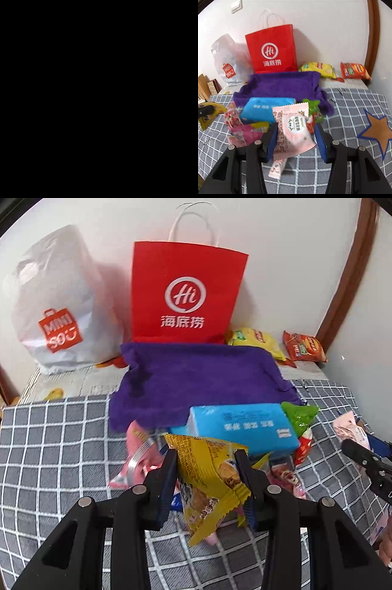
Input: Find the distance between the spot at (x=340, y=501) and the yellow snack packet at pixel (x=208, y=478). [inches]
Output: 12.7 inches
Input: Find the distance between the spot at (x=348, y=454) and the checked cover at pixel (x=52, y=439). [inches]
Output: 16.6 inches
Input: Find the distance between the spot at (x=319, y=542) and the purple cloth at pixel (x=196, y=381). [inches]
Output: 14.0 inches
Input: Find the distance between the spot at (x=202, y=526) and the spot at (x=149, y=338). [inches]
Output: 15.7 inches
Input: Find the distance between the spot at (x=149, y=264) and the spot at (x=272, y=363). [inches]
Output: 14.0 inches
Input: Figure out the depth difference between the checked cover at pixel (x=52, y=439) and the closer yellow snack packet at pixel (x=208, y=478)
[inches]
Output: 6.1 inches
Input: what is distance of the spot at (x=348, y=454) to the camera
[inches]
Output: 5.6 inches
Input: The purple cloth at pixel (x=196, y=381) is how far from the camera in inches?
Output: 15.1 inches
